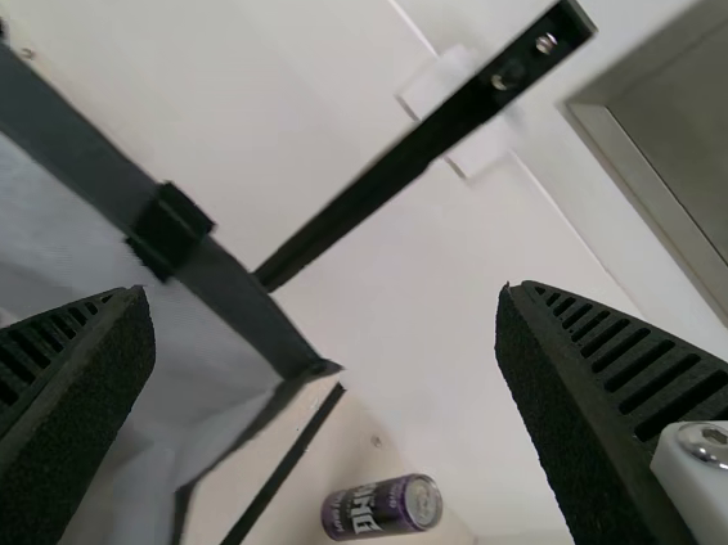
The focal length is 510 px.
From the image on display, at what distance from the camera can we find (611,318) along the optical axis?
0.306ft

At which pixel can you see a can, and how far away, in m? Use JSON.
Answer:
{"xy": [382, 507], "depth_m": 0.542}

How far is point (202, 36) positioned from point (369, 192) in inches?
9.57

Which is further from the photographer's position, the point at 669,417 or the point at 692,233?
the point at 692,233

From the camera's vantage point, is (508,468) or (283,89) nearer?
(283,89)

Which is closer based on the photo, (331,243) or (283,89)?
(283,89)

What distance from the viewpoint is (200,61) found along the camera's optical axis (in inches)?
21.47

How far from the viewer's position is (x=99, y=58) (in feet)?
2.00

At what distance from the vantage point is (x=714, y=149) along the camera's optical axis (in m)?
0.48

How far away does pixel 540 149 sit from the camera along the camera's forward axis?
56.7 cm

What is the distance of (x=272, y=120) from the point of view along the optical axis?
1.786 feet

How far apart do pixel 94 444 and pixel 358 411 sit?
663 millimetres

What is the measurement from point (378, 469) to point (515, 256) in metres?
0.38

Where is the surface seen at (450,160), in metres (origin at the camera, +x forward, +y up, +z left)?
(0.472, 0.105, -0.081)

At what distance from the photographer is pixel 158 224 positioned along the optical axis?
0.671ft

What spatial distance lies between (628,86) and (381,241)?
0.29m

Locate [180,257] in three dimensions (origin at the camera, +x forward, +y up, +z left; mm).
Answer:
(209, 6, 76)

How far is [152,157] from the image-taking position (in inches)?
25.93
